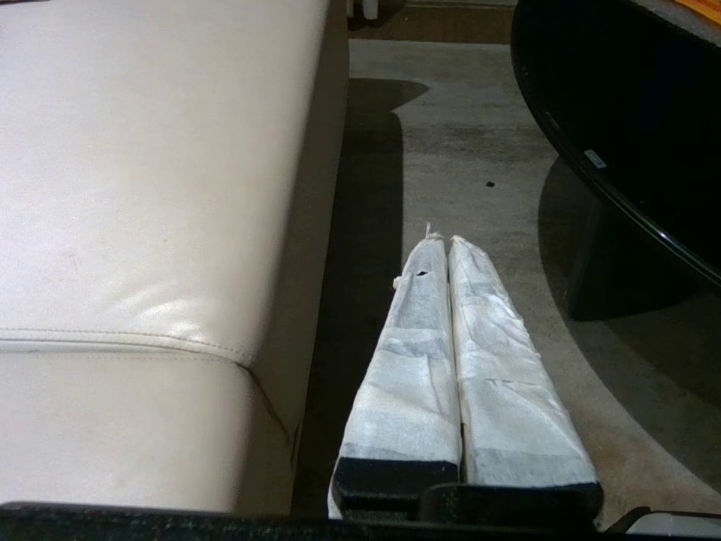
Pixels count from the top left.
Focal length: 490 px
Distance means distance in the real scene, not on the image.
the spot at (187,74)–the spot at (240,322) distance: 31.0 centimetres
distance from camera to the spot at (330,251): 94.7 centimetres
estimated depth of the spot at (46,256): 40.0 centimetres
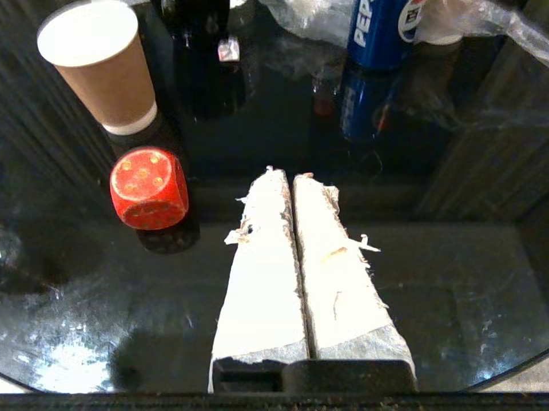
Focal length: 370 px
the spot at (507,133)–the spot at (441,250) distance: 14.5 centimetres
distance from camera to the spot at (441,250): 28.8 centimetres
estimated depth of the spot at (362,24): 35.5 centimetres
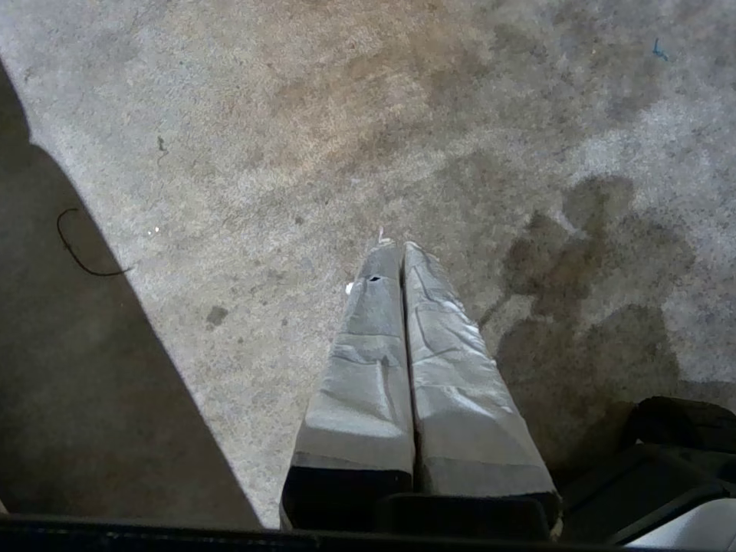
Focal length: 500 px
the spot at (53,342)–the spot at (654,271) distance: 67.4 centimetres
distance from camera to the spot at (654,271): 55.3 centimetres
estimated depth of the spot at (401,145): 53.6 centimetres
